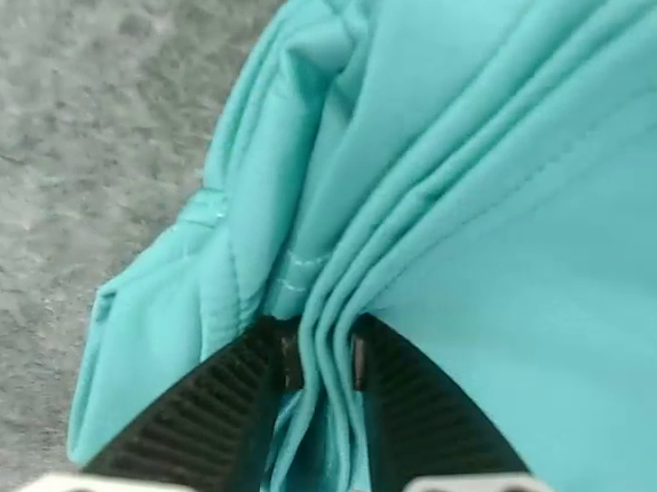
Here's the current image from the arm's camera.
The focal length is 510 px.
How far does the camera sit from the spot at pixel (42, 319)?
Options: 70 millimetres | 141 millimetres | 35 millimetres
141 millimetres
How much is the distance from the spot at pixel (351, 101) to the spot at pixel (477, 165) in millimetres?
26 millimetres
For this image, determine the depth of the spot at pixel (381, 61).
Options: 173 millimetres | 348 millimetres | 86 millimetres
86 millimetres
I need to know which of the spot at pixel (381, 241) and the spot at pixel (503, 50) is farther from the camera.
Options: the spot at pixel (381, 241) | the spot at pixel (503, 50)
the spot at pixel (381, 241)
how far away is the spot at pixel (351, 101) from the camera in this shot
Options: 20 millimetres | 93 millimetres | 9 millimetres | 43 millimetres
93 millimetres
